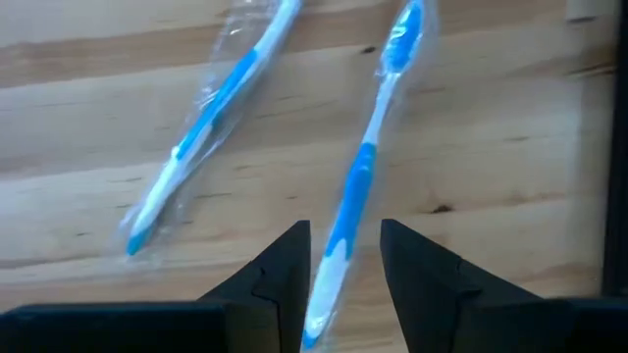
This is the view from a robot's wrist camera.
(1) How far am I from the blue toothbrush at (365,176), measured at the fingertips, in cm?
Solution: 6.2 cm
